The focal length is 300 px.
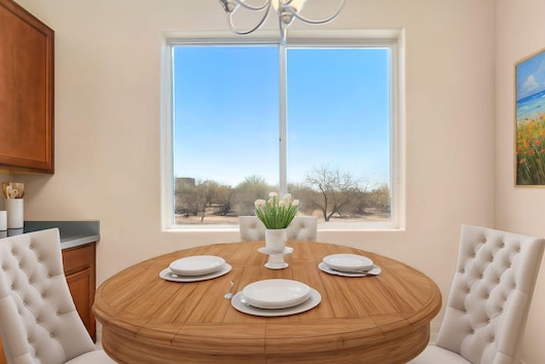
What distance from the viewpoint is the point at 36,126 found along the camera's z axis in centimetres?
219

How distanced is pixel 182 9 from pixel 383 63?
1.67 metres

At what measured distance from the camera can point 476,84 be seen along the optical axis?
221 centimetres

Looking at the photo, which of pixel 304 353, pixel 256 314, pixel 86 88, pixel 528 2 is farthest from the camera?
pixel 86 88

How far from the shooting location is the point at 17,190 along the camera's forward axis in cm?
224

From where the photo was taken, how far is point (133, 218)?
2315 mm

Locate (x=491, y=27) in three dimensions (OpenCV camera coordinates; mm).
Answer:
(1692, -1195, 2213)

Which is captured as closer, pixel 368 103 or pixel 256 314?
pixel 256 314

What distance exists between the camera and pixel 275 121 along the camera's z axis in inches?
97.8

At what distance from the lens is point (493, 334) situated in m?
1.05

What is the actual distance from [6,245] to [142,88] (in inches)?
62.0

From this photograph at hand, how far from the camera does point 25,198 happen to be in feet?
7.75

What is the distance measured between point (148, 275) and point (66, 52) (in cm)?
207

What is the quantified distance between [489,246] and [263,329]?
3.26 feet

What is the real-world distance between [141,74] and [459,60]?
2.46 metres

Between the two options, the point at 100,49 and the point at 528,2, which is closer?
the point at 528,2

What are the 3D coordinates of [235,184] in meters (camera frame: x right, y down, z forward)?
(-0.30, 0.02, 2.50)

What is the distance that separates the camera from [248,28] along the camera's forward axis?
2.34m

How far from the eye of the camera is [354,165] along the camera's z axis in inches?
97.1

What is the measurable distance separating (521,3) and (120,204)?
320 cm

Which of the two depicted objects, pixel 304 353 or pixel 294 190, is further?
pixel 294 190

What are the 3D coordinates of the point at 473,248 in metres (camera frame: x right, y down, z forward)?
(0.87, 0.29, 1.24)

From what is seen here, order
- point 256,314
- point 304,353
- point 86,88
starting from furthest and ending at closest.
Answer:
point 86,88, point 256,314, point 304,353
